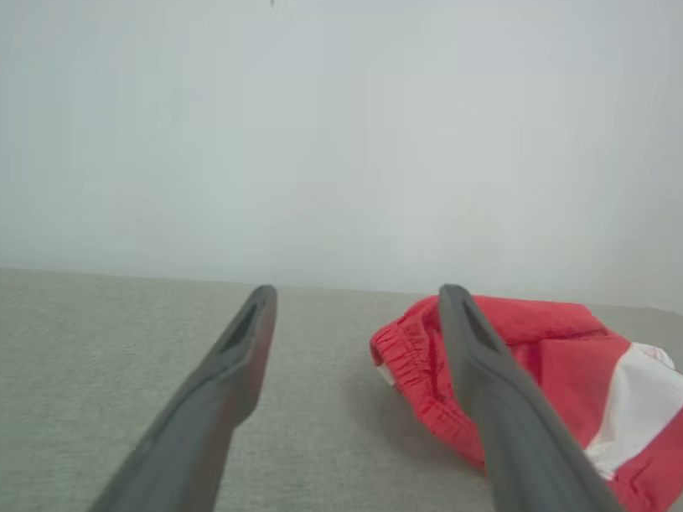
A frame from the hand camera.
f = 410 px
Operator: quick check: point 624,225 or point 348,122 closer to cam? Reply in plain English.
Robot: The nearer to the camera, of point 624,225 and point 348,122, is point 348,122.
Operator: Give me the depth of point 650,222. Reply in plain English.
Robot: From the lens, point 650,222 is about 68 cm away.
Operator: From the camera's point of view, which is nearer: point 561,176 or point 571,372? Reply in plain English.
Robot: The nearer to the camera, of point 561,176 and point 571,372, is point 571,372.
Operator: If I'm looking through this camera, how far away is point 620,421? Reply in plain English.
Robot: The distance from the camera to point 620,421 is 20 cm.
